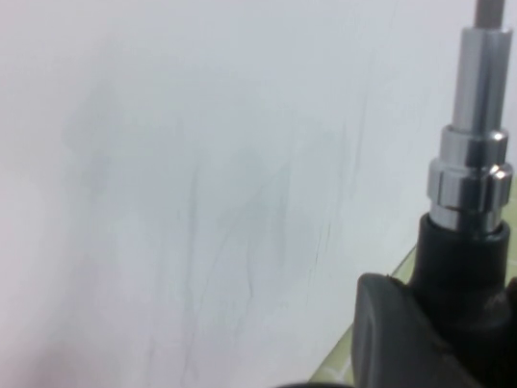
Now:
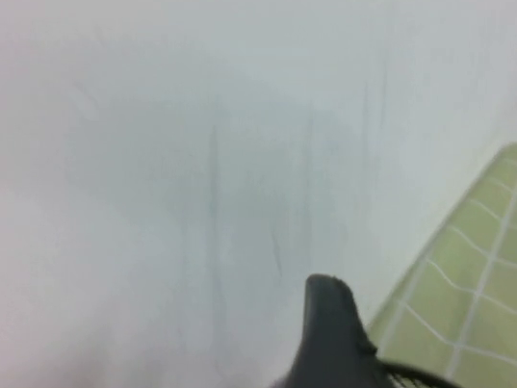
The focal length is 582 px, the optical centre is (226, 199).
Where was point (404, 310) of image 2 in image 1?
hidden
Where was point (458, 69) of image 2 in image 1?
[433, 105]
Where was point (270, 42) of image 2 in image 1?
[250, 89]
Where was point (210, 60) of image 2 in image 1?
[192, 107]
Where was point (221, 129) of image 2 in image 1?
[201, 169]
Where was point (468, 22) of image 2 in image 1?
[444, 61]
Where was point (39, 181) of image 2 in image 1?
[25, 226]
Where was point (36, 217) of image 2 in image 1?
[19, 259]
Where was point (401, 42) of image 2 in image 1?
[378, 83]
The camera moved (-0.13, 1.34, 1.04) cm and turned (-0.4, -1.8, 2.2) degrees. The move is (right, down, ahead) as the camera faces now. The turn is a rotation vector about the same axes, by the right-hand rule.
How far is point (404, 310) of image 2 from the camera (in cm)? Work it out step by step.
Match in image 1: hidden, so can't triangulate
Depth by eye: about 38.2 cm
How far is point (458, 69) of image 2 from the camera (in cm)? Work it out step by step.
Match in image 1: (433, 105)
Lens distortion: small
Without the rotation = (433, 105) rotated by (0.4, 1.8, -2.2) degrees = (450, 91)
Parallax in y = 91 - 69 = 22 px
Pixels from centre = 91 - 199 = -108 px
Depth = (focal length * move down - pixels from centre * move ahead) / parallax = (582 * 1.34 - (-108) * 1.04) / 22 = (779.88 - (-112.32)) / 22 = 892.2 / 22 = 40.6 cm
